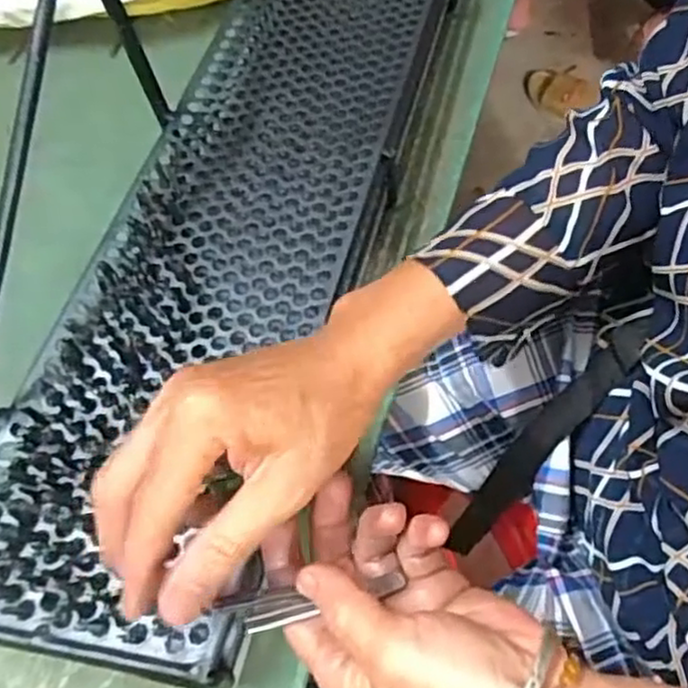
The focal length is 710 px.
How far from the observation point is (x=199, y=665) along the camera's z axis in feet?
1.171

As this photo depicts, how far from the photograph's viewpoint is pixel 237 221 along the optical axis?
45.0 cm

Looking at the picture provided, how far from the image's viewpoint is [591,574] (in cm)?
43.1

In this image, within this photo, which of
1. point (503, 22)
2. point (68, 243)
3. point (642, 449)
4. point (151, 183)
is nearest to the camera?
point (642, 449)

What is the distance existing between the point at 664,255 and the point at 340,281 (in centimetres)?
19.1

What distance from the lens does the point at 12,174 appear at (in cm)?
36.8

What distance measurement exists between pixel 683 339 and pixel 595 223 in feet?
0.246

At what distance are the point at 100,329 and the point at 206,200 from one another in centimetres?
10.0

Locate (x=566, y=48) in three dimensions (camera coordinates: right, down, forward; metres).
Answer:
(0.478, -0.641, 1.404)

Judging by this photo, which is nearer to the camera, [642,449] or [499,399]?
[642,449]

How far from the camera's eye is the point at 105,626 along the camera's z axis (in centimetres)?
36.5

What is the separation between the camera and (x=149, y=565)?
0.300m

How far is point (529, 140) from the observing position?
127.5 cm

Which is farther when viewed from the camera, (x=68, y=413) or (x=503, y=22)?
(x=503, y=22)

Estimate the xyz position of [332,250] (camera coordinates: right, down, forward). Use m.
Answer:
(-0.004, -0.058, 0.433)

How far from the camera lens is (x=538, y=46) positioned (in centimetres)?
141.6

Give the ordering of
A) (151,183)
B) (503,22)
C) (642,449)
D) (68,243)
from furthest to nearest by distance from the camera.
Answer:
(503,22)
(68,243)
(151,183)
(642,449)

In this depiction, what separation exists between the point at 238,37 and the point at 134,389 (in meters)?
0.267

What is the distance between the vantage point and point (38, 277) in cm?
52.6

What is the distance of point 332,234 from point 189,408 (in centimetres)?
18.0

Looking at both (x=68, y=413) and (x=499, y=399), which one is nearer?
(x=68, y=413)

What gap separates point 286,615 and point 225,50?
0.377 meters

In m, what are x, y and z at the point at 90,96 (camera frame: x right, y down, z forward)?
(-0.197, -0.202, 0.601)
